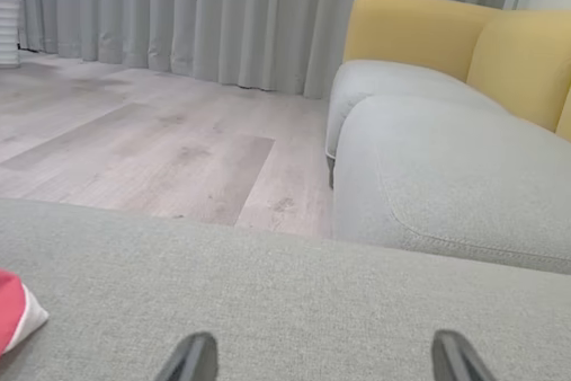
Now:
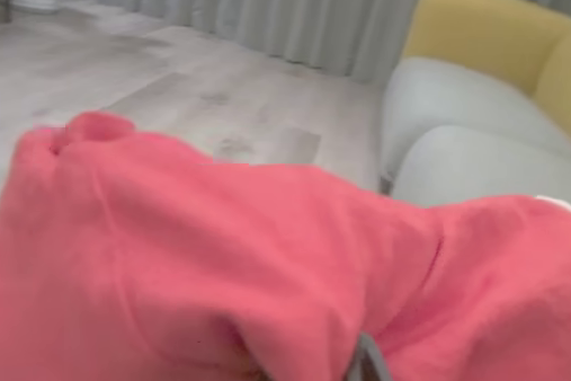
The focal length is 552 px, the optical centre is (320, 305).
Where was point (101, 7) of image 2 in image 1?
[62, 59]
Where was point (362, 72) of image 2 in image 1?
[312, 90]
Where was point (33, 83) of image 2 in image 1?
[0, 119]
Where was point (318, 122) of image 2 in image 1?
[270, 130]
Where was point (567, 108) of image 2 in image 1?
[493, 83]
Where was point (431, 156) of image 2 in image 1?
[357, 116]
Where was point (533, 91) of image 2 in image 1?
[465, 77]
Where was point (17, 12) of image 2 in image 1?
out of view
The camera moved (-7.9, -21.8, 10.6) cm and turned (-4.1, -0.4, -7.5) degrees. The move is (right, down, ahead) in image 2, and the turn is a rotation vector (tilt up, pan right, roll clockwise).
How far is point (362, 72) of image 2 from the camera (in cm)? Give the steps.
Match in image 1: (312, 90)
Lens distortion: small
With the camera's turn undone = (312, 90) rotated by (4.1, 0.4, 7.5) degrees = (347, 44)
Disparity in y = 44 - 72 = -28 px
Pixels from centre = 44 - 305 = -261 px
Depth = (focal length * move down - pixels from centre * move ahead) / disparity = (552 * (-21.8) - (-261) * 10.6) / (-28) = (-12033.6 - (-2766.6)) / (-28) = -9267 / (-28) = 331.0 cm
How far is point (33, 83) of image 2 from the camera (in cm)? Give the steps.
Match in image 1: (0, 119)
Lens distortion: small
With the camera's turn undone = (0, 119) rotated by (4.1, 0.4, 7.5) degrees = (26, 33)
Disparity in y = 33 - 83 = -50 px
Pixels from centre = 33 - 305 = -272 px
Depth = (focal length * move down - pixels from centre * move ahead) / disparity = (552 * (-21.8) - (-272) * 10.6) / (-50) = (-12033.6 - (-2883.2)) / (-50) = -9150.4 / (-50) = 183.0 cm
